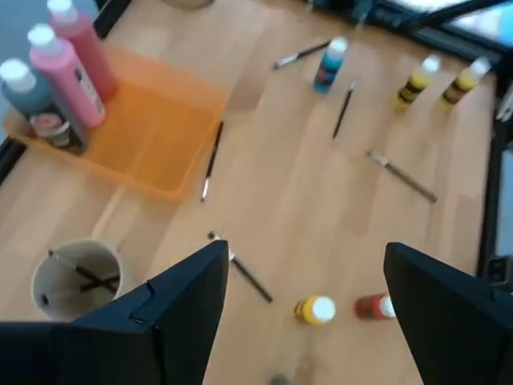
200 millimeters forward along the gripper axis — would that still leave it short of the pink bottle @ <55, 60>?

yes

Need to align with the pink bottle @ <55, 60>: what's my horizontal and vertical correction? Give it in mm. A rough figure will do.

269 millimeters to the left and 68 millimeters up

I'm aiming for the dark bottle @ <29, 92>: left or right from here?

left

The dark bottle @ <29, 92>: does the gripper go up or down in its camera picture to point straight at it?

up

